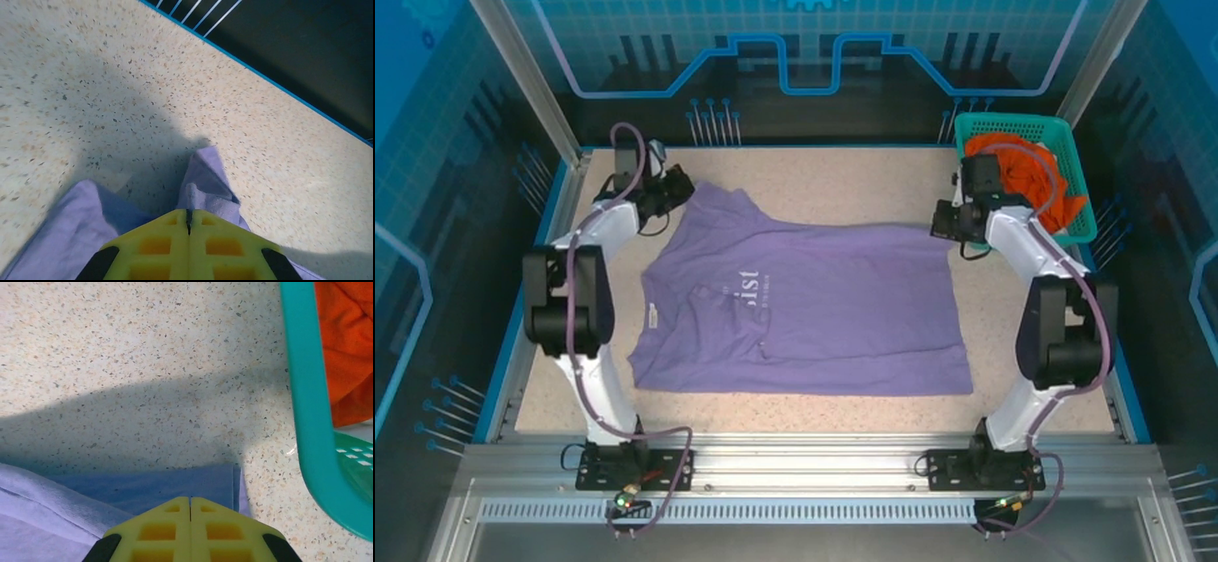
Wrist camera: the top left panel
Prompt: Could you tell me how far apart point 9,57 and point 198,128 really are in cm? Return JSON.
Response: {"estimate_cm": 18.0}

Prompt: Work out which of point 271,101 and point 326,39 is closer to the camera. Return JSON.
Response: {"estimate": "point 326,39"}

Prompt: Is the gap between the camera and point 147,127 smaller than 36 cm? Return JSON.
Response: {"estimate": true}

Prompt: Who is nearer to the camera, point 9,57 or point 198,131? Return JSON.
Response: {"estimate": "point 9,57"}

